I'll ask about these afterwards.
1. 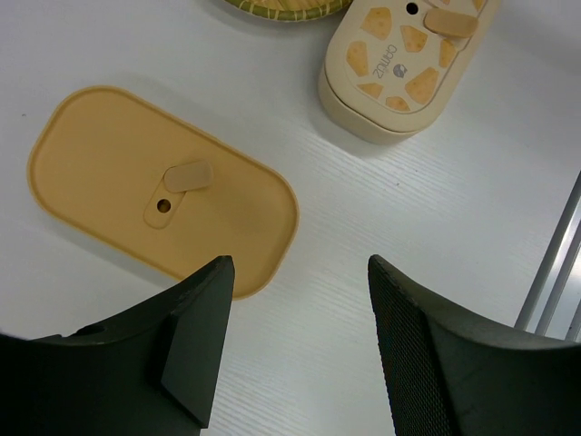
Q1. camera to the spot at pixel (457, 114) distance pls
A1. 32.6 centimetres

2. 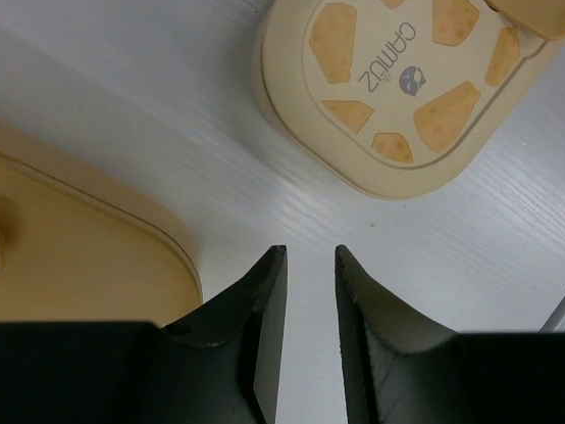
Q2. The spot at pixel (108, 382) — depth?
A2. 3.2 centimetres

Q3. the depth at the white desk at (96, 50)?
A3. 16.5 centimetres

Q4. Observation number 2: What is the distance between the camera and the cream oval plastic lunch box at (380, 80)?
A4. 14.5 centimetres

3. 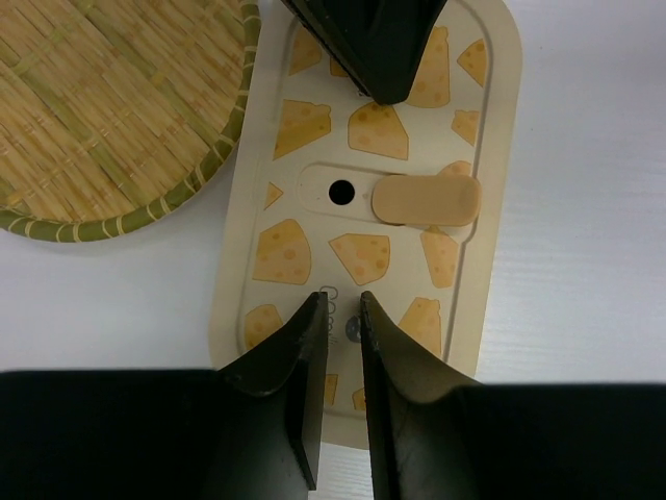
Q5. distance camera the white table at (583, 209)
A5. 19.5 centimetres

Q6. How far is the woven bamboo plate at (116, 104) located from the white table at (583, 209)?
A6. 23.5 centimetres

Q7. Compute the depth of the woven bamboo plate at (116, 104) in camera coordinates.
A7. 20.1 centimetres

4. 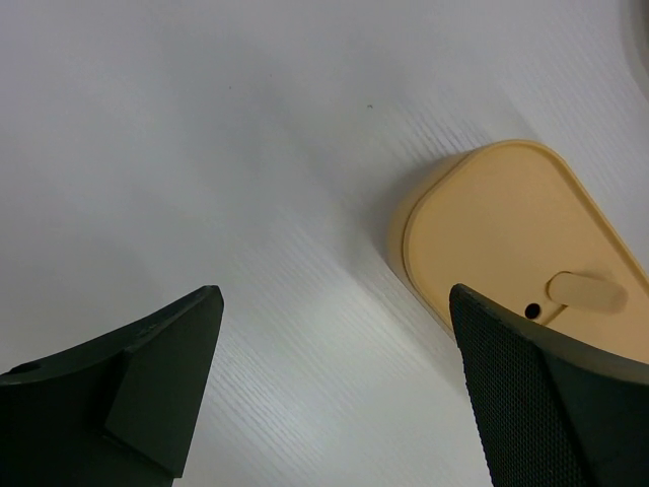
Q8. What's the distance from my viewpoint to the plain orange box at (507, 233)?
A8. 21.1 centimetres

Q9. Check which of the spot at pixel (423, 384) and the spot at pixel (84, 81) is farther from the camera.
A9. the spot at pixel (423, 384)

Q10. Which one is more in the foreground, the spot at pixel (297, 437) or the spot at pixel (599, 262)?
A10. the spot at pixel (599, 262)

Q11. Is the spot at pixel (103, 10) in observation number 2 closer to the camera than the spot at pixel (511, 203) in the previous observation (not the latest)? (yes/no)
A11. yes

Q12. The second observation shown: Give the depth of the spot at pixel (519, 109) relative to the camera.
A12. 21.4 centimetres

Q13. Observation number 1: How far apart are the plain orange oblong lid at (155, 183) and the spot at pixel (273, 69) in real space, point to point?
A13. 14.6 centimetres

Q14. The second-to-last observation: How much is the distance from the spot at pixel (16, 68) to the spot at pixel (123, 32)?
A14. 5.7 centimetres

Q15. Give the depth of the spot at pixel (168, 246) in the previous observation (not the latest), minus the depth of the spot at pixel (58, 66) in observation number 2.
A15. 3.9 centimetres

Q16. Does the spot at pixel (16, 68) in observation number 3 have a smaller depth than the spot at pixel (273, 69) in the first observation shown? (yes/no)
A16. yes

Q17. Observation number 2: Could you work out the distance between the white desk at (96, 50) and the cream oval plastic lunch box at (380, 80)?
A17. 11.6 centimetres

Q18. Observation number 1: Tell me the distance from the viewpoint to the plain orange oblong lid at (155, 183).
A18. 25.0 centimetres

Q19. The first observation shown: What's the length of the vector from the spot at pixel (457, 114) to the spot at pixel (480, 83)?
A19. 3.9 centimetres

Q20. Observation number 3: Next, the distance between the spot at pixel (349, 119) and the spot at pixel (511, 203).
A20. 9.5 centimetres

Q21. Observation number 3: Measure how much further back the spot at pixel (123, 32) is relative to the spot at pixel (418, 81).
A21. 5.1 centimetres

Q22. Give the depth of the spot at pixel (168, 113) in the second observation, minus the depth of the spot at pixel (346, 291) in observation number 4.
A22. -7.3 centimetres

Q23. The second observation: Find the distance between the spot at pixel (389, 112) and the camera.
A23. 14.9 centimetres

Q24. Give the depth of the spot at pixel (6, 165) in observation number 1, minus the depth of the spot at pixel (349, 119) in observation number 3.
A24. 13.2 centimetres

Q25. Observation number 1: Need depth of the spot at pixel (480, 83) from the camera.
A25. 33.0 centimetres

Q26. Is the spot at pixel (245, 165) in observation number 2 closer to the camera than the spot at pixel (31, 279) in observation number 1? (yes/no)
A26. yes

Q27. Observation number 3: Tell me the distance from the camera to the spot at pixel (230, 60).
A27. 18.9 centimetres

